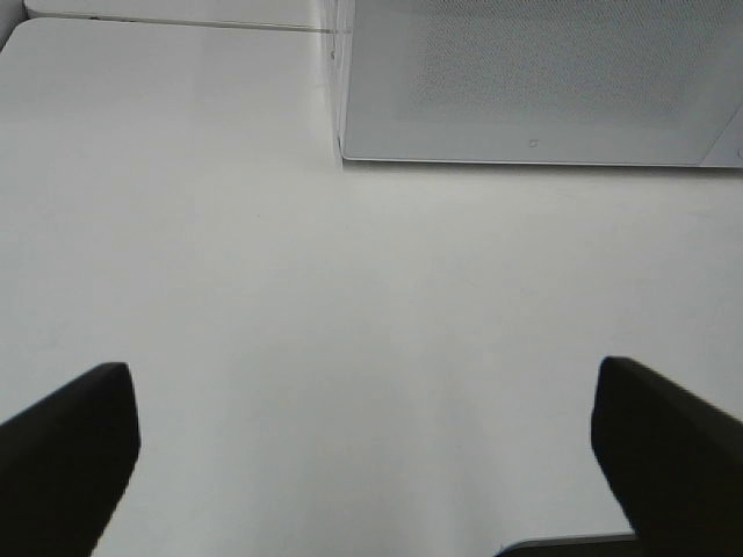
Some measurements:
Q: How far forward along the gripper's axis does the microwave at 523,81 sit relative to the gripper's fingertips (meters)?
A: The microwave at 523,81: 0.386m.
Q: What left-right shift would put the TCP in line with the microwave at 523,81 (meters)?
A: About 0.131m right.
